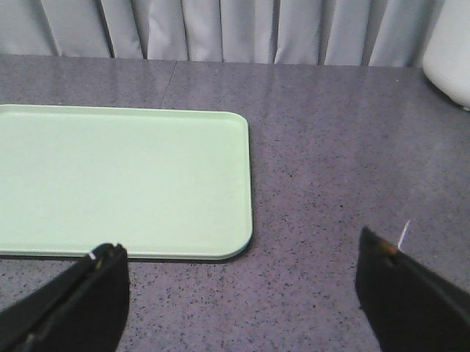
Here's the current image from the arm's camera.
What's the approach distance from the fingertips to the tray seen at (152, 181)?
A) 3 inches B) 7 inches C) 11 inches D) 4 inches
Answer:
C
Sideways distance, fingertips to the tray seen at (152, 181)?
A) left 4 inches B) right 4 inches
Answer:
A
